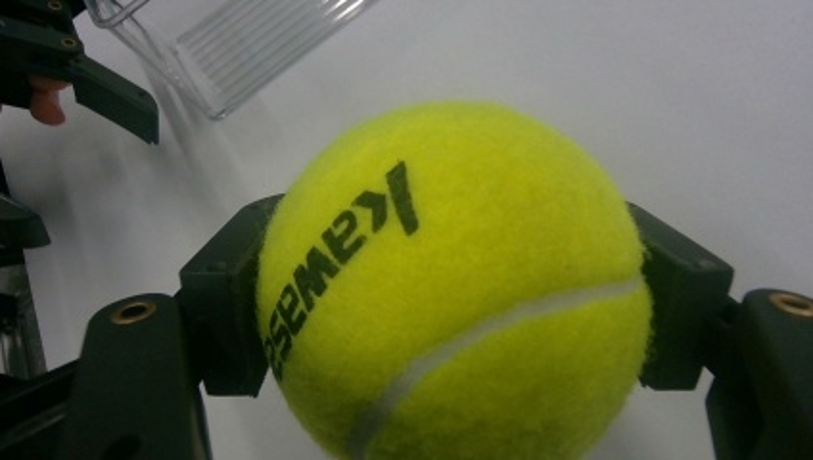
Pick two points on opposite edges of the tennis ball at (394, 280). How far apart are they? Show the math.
Real size ≈ 6.2 cm
Edges: (257, 280), (643, 280)
Size in pixels = 643 − 257 = 386 px
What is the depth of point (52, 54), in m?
0.178
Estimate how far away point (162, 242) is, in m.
0.225
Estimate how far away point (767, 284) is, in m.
0.135
